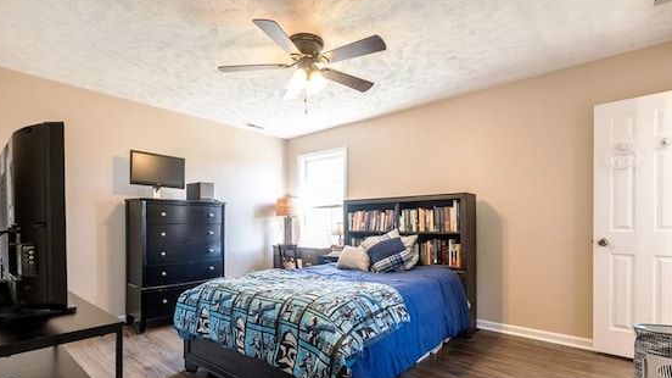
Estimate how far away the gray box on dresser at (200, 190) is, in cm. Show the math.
Opposite edges: (186, 191), (214, 191)
True size ≈ 34.7 cm
Size in pixels = 214 - 186 = 28 px
Focal length ≈ 340 px
Distance = focal length * true size / size in pixels = 340 * 34.7 / 28 = 421.4 cm
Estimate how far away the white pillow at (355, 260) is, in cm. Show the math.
Opposite edges: (336, 262), (370, 262)
True size ≈ 33.2 cm
Size in pixels = 370 - 336 = 34 px
Distance = focal length * true size / size in pixels = 340 * 33.2 / 34 = 332.0 cm
